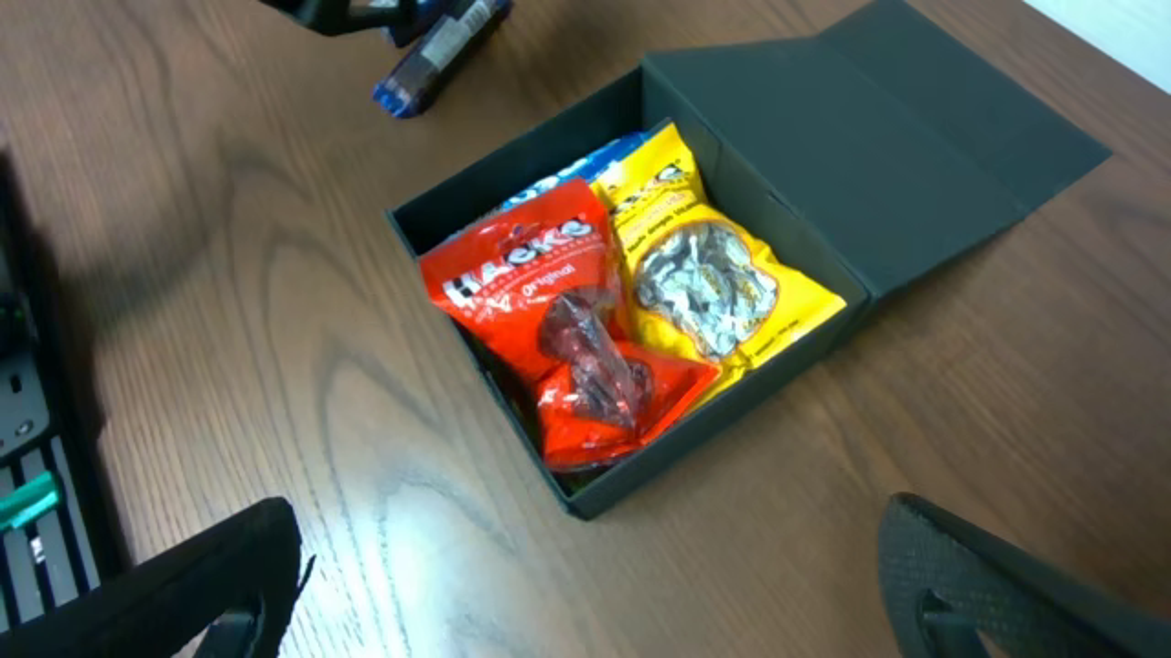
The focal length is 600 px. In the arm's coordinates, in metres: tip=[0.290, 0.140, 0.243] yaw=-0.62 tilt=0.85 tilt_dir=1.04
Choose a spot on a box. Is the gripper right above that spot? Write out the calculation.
Box: at (880, 152)
Where the gripper would land: (628, 575)
Error right in the image ≈ 0.167 m
Error up in the image ≈ 0.247 m
Image right, in the arm's axes = (cos(yaw), sin(yaw)) = (cos(-0.62), sin(-0.62)) = (0.814, -0.581)
Image up, in the arm's axes = (-sin(yaw), cos(yaw)) = (0.581, 0.814)
Move = error right × image right + error up × image up = 0.167 × (0.814, -0.581) + 0.247 × (0.581, 0.814) = (0.279, 0.104) m
New position = tip + move = (0.290, 0.140) + (0.279, 0.104) = (0.569, 0.244) m
Distance to move = √(0.279² + 0.104²) = 0.298 m
Lined up (within 0.02 m)? 0.298 ≥ 0.02, so no
